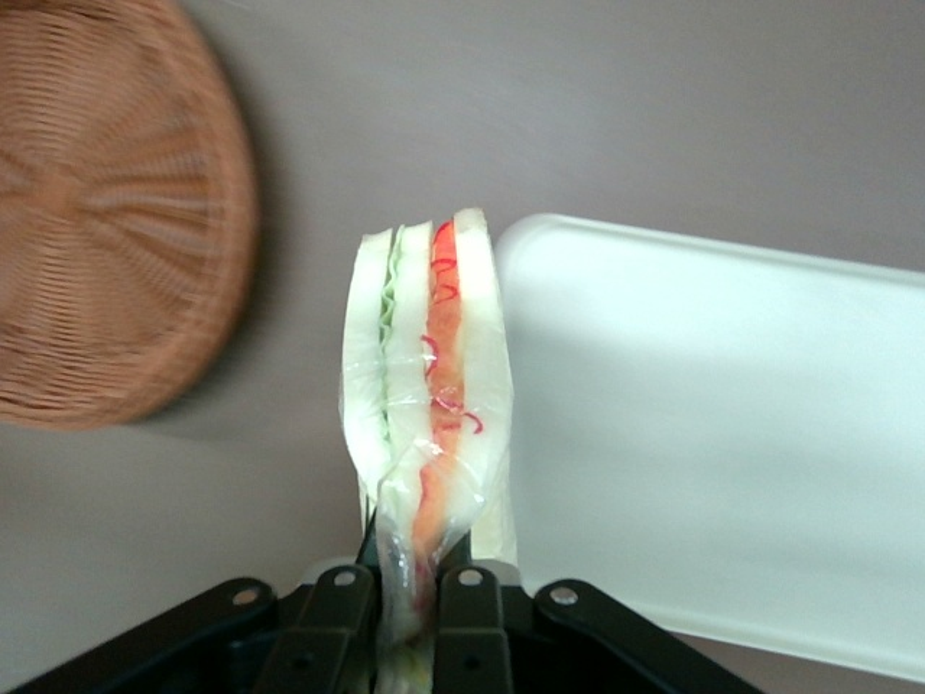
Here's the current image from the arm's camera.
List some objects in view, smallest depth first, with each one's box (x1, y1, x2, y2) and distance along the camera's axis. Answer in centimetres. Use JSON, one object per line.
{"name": "brown wicker basket", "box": [0, 0, 256, 429], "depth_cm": 35.4}
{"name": "white rectangular tray", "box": [497, 215, 925, 681], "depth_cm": 36.5}

